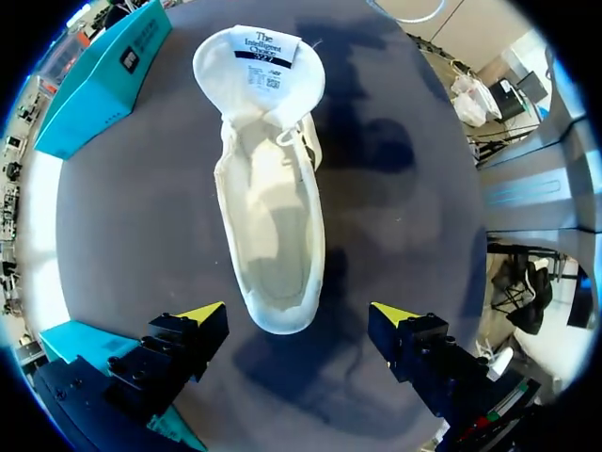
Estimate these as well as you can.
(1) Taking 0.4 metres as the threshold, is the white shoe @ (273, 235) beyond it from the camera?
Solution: No.
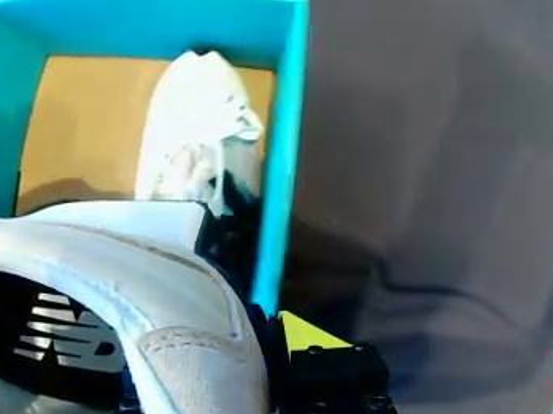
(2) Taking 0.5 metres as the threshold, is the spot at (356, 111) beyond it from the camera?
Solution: No.
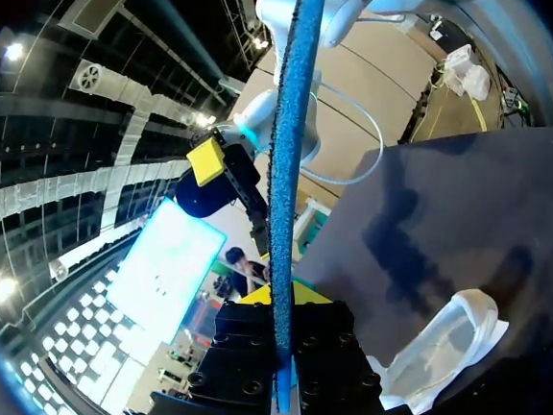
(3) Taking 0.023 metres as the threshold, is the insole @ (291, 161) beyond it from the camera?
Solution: Yes.
